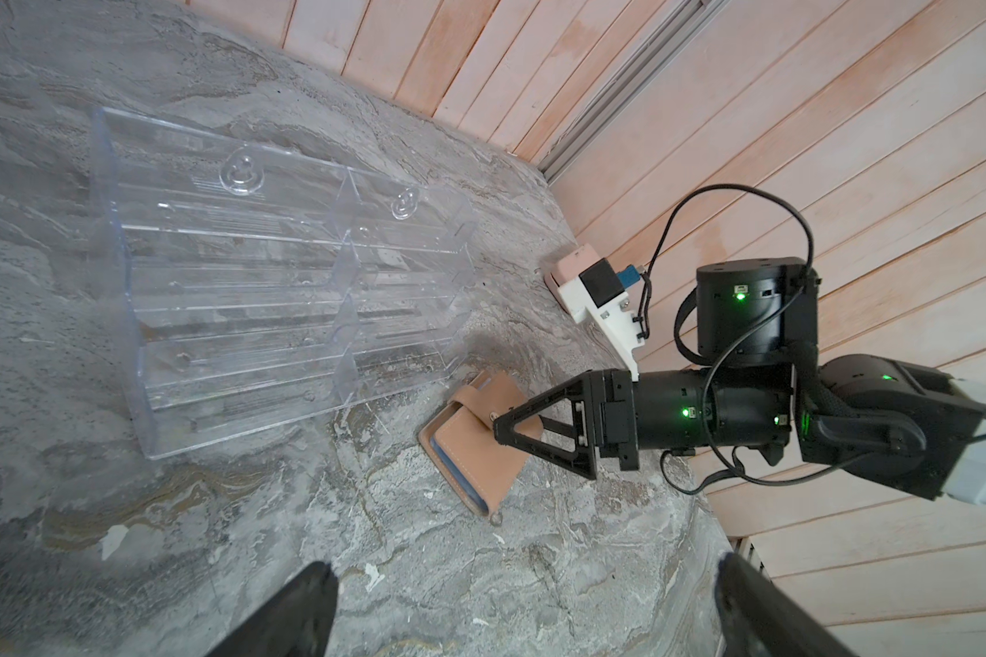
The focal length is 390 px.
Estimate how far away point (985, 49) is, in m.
0.45
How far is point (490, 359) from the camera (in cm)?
38.6
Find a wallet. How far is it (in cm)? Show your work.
Position in the image: (478, 466)
Edge pixels: (453, 394), (516, 477)
Apparent size = sqrt((516 - 453)**2 + (477 - 394)**2) = 104 px
True size ~ 8.2 cm
Depth = focal length * true size / apparent size = 390 * 8.2 / 104 = 30.7 cm
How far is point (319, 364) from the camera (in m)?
0.26
